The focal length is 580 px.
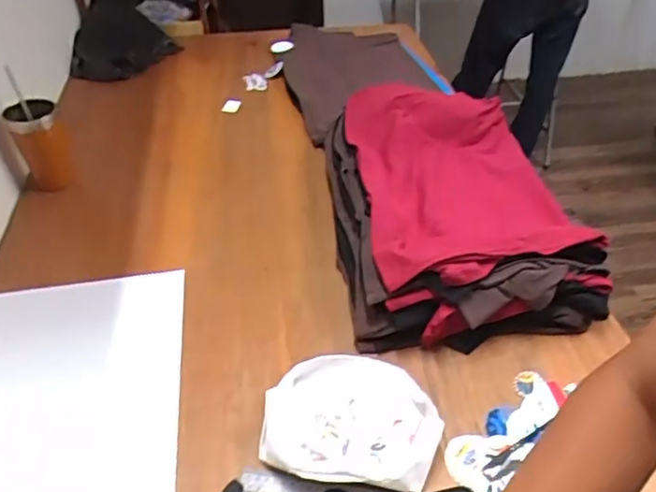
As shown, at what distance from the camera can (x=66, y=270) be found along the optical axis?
1.13 metres

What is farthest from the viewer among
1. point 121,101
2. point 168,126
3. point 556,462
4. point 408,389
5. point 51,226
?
point 121,101

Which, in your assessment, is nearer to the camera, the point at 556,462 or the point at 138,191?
the point at 556,462

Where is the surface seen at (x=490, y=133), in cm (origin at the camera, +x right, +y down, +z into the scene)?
(31.2, -21.5, 108.6)

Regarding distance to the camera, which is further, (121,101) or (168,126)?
(121,101)

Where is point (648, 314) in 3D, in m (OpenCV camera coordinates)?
(1.098, 0.237, 1.923)

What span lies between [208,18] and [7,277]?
0.84 metres

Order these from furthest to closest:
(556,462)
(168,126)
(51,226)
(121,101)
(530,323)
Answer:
(121,101) → (168,126) → (51,226) → (530,323) → (556,462)

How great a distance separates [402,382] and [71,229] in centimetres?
69.3

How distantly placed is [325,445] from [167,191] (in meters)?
0.63

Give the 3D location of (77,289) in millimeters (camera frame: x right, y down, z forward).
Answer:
(-357, 62, 879)

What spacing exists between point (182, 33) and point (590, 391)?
4.547 feet

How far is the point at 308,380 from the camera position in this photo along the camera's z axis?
0.75 metres

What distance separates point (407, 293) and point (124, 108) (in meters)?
0.98

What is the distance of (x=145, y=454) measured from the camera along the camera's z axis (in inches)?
36.04

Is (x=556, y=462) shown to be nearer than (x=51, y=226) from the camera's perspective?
Yes

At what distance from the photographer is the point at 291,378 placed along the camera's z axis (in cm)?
75.5

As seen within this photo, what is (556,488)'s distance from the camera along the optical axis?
0.40 meters

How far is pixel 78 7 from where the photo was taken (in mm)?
1443

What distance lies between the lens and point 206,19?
5.075ft

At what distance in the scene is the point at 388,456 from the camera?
66.7cm

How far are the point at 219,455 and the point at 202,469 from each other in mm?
22

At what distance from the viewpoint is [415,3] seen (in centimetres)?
232.8
